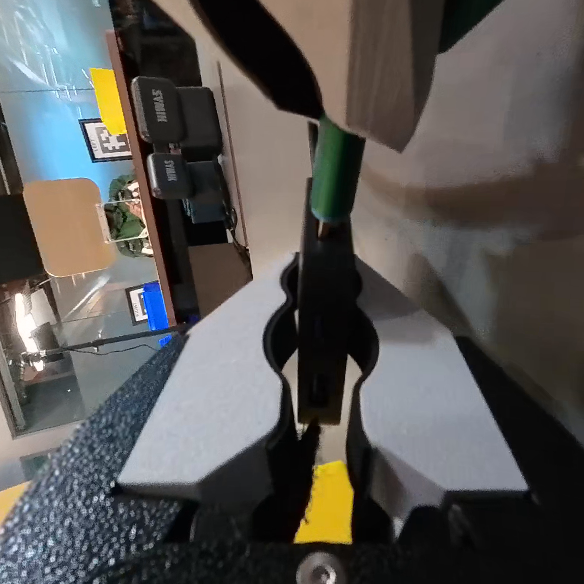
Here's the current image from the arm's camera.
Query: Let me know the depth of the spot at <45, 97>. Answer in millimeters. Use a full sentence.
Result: The distance from the camera to the spot at <45, 97> is 3405 millimeters.
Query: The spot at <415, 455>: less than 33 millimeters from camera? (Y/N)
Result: N.
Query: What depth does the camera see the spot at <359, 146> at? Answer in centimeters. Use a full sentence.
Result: From where the picture was taken, the spot at <359, 146> is about 8.8 centimeters away.
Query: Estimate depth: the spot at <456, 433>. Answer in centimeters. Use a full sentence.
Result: In this image, the depth of the spot at <456, 433> is roughly 7.0 centimeters.
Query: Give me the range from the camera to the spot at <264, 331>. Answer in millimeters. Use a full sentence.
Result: The estimated depth of the spot at <264, 331> from the camera is 96 millimeters.
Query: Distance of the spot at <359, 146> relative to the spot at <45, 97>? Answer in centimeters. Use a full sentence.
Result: The distance of the spot at <45, 97> from the spot at <359, 146> is about 413.6 centimeters.
